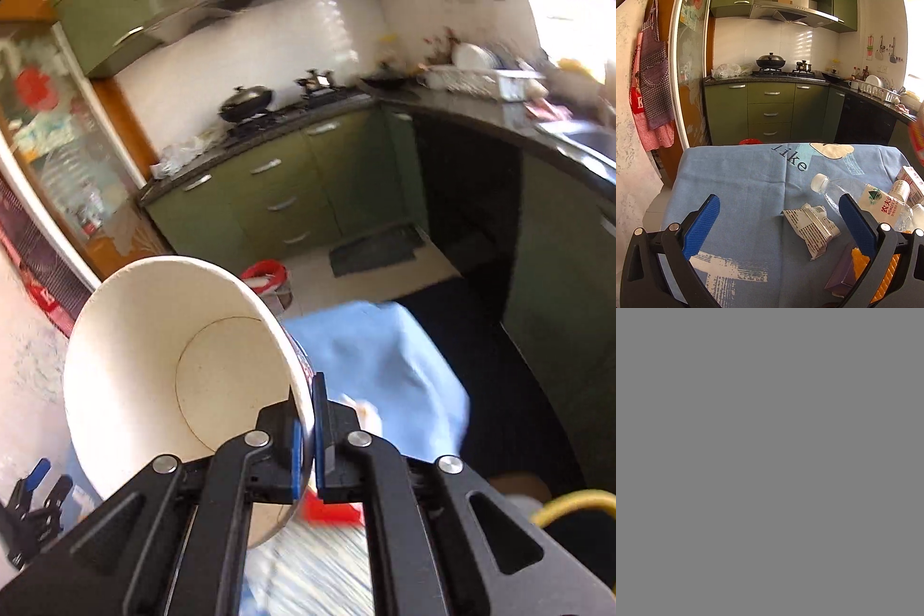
**Question:** Estimate depth: the crumpled wrapper at column 812, row 227. (Unit: meters) Leave out the unit.
**Answer:** 0.165

**Question:** Would you say the blue table at column 741, row 189 lies more than 0.2m from where the camera is? Yes or no?
**Answer:** yes

**Question:** Check whether the distance from the camera to the point at column 775, row 259 is below 0.074m. Yes or no?
**Answer:** no

**Question:** At what distance from the camera does the point at column 694, row 125 appear? (Unit: meters) Leave out the unit.
**Answer:** 0.974

**Question:** Is the gap between the camera and the point at column 880, row 113 smaller than 0.47m? Yes or no?
**Answer:** no

**Question:** Which object has the greater depth, the point at column 695, row 106 or the point at column 718, row 131?
**Answer:** point at column 718, row 131

**Question:** From the camera, how far is the point at column 865, row 83? (Unit: meters) Leave out the unit.
**Answer:** 1.100

**Question:** Quick sanity check: the point at column 772, row 151 more than 0.5m out from the camera? Yes or no?
**Answer:** no

